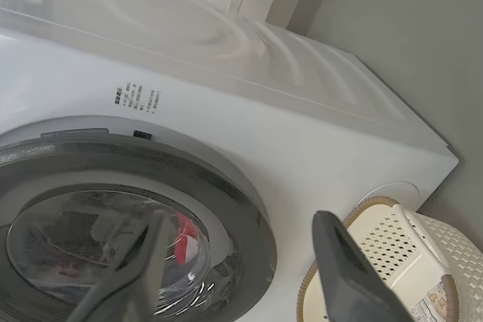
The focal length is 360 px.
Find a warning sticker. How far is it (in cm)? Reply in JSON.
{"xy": [136, 97], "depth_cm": 40.2}
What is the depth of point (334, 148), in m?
0.476
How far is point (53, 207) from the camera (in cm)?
53.1
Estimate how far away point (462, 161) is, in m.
0.540
